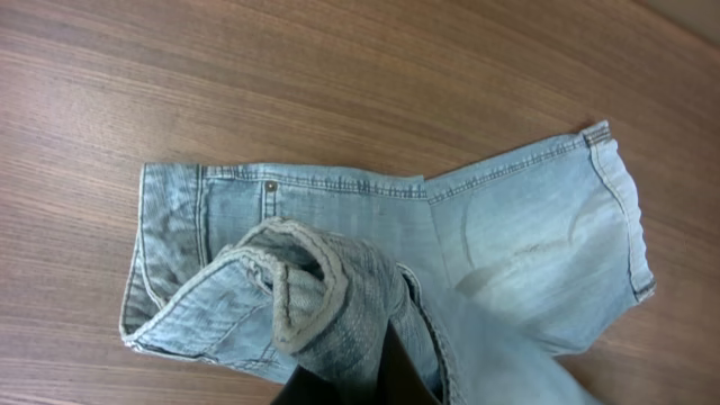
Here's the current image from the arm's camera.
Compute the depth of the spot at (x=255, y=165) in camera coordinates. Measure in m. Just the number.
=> 0.299
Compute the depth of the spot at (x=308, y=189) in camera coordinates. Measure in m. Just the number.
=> 0.308
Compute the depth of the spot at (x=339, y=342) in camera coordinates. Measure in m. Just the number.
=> 0.072
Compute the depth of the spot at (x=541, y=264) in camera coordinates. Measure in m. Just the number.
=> 0.366
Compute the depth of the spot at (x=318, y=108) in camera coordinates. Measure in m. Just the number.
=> 0.317
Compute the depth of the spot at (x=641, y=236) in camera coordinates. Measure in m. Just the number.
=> 0.399
